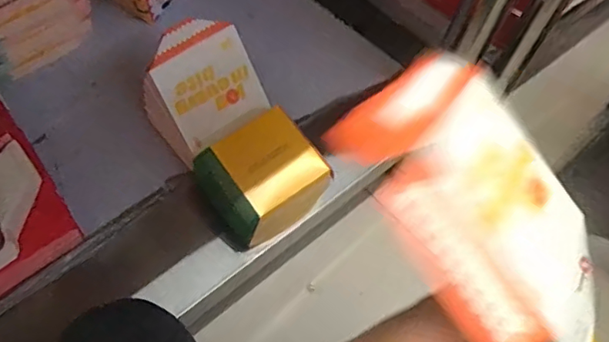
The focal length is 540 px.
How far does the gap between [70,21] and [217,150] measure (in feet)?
1.054

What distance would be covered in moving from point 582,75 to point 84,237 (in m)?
0.835

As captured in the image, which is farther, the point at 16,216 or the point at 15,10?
the point at 15,10

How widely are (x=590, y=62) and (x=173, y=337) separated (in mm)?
826

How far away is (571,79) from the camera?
0.970 m

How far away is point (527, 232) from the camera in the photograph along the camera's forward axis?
1.015 ft

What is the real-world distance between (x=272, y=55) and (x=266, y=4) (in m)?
0.086

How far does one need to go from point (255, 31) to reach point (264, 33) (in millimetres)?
15

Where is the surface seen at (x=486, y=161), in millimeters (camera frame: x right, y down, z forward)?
(91, -6, 298)

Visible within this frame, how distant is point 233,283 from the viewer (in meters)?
0.584

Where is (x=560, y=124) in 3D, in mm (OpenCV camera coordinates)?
(405, -78, 954)

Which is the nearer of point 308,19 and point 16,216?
point 16,216

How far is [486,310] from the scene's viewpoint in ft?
0.889

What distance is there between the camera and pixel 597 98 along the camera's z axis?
3.152 ft

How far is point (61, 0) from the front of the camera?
2.145 feet

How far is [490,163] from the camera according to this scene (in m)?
0.300

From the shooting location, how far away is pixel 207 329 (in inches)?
28.34

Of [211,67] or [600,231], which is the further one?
[600,231]

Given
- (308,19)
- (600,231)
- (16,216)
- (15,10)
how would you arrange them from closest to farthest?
(16,216) → (15,10) → (600,231) → (308,19)

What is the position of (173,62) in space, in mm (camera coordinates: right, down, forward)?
(-136, -112, 536)

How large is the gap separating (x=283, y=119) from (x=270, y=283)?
29.4 cm

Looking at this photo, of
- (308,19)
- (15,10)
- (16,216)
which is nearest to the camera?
(16,216)

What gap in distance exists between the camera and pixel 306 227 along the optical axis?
0.632 meters
